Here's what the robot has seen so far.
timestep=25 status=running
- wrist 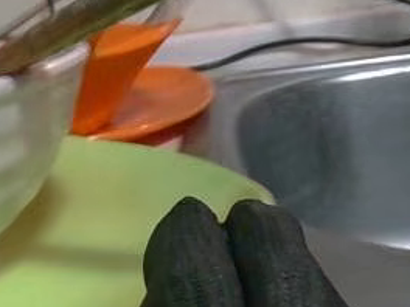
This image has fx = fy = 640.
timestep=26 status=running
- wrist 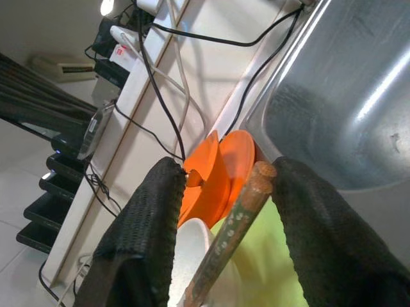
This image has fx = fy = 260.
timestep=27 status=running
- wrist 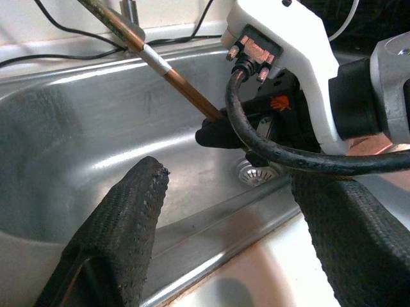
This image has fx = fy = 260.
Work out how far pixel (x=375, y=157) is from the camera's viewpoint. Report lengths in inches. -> 3.1
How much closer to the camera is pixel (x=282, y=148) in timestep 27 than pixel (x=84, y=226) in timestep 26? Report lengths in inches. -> 22.7
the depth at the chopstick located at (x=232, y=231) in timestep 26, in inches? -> 3.9
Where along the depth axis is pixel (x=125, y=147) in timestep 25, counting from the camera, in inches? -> 10.0
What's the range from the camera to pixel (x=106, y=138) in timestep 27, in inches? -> 18.1
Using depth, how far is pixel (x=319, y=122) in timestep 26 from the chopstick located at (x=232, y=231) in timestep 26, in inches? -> 16.3
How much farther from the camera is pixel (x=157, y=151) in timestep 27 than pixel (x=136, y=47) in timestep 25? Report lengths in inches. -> 4.8
